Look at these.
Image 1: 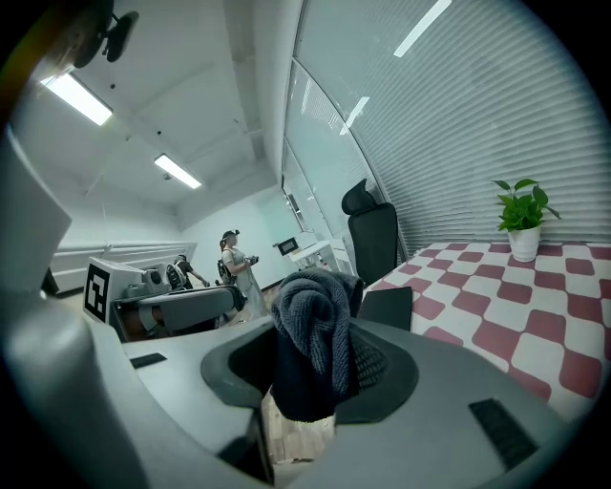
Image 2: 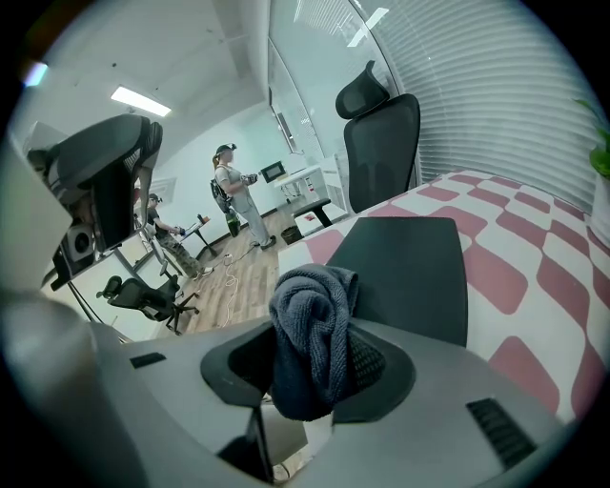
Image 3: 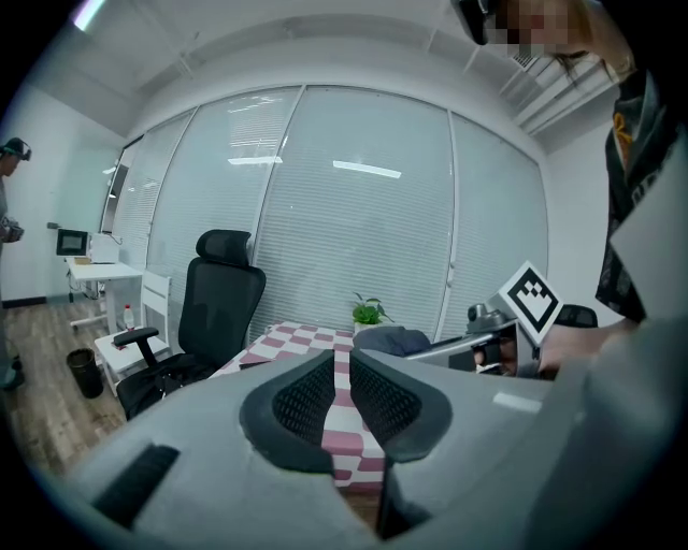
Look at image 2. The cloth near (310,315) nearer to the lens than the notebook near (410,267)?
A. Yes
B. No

A

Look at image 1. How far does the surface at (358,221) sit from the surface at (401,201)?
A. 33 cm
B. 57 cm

A

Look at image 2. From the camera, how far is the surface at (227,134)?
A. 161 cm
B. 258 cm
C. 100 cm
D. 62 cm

B

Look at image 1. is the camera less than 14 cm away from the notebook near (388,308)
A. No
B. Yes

A

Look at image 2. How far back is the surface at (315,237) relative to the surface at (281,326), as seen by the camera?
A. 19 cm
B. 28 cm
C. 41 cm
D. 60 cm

A

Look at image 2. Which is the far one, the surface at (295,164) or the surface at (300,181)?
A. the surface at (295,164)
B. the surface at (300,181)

A

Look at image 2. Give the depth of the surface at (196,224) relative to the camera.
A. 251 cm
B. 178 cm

A

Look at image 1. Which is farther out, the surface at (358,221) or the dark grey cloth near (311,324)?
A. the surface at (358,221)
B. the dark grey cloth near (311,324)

A

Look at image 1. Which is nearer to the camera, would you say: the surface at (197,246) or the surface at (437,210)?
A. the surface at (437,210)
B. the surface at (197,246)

A

